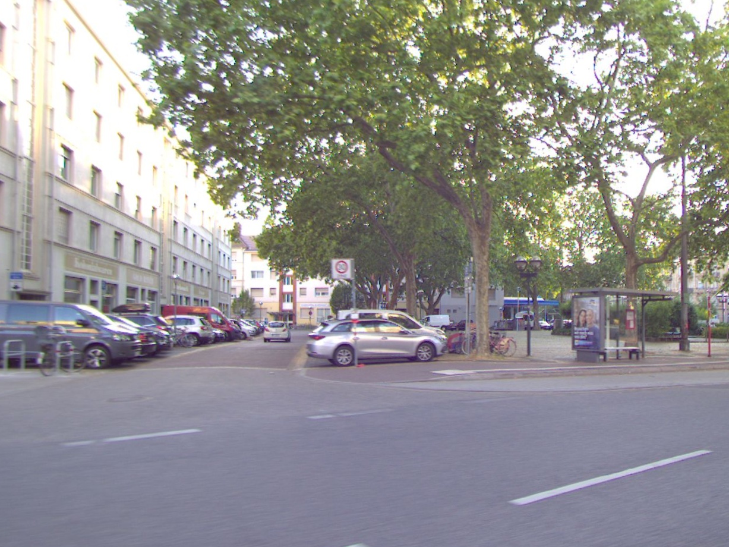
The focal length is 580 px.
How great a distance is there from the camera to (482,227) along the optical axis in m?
21.1

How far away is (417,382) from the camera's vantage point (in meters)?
12.1

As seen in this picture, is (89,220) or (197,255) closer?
(89,220)

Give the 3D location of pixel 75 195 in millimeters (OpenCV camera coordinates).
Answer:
(-14892, -3825, 32500)

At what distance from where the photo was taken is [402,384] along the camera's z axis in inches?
454

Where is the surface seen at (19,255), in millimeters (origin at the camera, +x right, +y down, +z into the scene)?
(-14936, -715, 27495)

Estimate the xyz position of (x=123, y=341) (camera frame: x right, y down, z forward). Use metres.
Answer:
(-7.38, 2.06, 18.95)

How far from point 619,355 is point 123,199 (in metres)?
32.8

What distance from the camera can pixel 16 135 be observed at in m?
26.9

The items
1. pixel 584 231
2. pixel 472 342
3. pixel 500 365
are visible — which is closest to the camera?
pixel 500 365

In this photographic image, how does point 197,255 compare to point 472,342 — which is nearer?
point 472,342

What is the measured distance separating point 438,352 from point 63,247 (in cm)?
2095

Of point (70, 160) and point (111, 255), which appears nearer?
point (70, 160)

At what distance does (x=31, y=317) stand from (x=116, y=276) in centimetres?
2097

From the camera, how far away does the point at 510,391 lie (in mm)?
10245

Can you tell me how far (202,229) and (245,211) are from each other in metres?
35.9

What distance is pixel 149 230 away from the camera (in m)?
45.9

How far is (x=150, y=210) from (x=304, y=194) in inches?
583

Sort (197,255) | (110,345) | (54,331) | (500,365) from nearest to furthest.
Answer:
(500,365) < (54,331) < (110,345) < (197,255)

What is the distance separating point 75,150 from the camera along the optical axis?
32707 millimetres

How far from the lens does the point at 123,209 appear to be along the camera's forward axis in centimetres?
3992

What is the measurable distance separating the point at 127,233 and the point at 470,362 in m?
31.7

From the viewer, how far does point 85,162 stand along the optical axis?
34.0m
